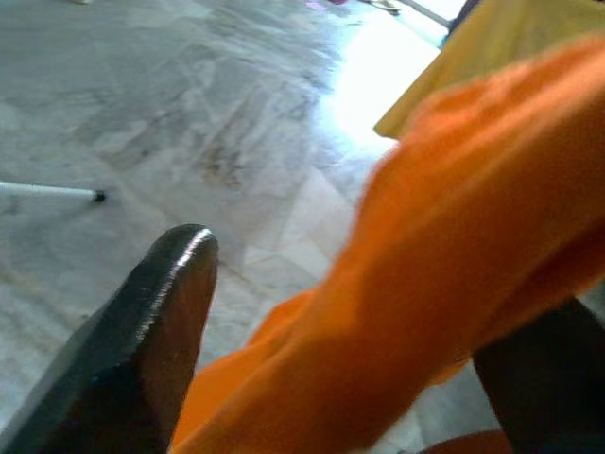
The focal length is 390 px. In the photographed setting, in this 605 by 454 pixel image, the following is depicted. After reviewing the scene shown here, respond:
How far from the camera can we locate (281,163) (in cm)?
118.1

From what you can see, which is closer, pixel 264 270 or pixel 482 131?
pixel 482 131

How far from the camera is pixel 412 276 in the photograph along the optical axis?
2.39 inches

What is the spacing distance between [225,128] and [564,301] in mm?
1211

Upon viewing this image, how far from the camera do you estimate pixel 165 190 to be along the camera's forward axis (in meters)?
0.95

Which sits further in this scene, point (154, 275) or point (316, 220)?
point (316, 220)

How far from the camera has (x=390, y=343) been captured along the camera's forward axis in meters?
0.06

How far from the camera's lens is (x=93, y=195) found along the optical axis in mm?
848

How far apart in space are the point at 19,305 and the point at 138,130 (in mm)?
544

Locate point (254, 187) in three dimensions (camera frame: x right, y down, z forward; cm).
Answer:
(-14.8, -11.3, 107.1)

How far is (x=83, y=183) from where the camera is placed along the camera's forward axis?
0.89 meters

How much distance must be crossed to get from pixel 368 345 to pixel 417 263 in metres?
0.01

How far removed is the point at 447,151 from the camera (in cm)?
7.2

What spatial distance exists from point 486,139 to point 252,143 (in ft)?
3.84

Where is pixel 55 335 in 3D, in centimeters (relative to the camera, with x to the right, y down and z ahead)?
(-45.0, 19.0, 67.9)

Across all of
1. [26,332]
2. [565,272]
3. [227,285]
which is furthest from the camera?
[227,285]

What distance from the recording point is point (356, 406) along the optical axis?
0.06 m
